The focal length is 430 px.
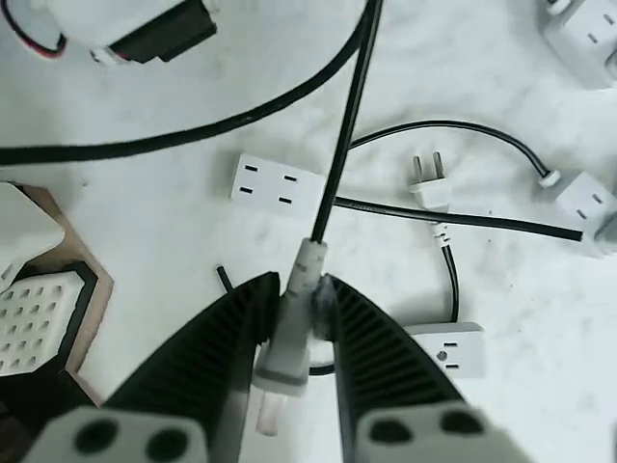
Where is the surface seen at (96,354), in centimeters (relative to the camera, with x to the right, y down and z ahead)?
(-12.7, 7.0, 25.1)

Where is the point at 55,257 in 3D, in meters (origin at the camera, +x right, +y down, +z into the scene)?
(-0.145, 0.014, 0.241)

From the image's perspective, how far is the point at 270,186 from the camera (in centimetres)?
22.8

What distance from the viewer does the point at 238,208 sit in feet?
0.813

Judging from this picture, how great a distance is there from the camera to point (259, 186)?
0.228 meters

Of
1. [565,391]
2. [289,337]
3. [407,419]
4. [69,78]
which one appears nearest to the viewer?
[407,419]

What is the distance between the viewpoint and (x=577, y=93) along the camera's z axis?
0.819 ft

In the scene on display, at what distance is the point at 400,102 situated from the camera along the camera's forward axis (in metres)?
0.246

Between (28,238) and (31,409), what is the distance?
0.104 meters

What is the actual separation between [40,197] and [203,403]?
20.6 cm

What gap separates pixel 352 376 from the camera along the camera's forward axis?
0.095 meters

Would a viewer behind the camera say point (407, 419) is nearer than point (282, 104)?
Yes

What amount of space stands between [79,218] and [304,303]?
0.174 m

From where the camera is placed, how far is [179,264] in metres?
0.249

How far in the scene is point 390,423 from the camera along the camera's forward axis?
3.05 inches

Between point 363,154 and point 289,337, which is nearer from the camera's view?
point 289,337

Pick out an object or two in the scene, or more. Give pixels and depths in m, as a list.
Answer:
- white two-prong plug (287,333): 0.128 m
- wooden plate (97,293): 0.245 m
- white double outlet block (281,184): 0.229 m
- loose white plug (429,188): 0.241 m

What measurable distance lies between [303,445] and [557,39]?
27.0 centimetres
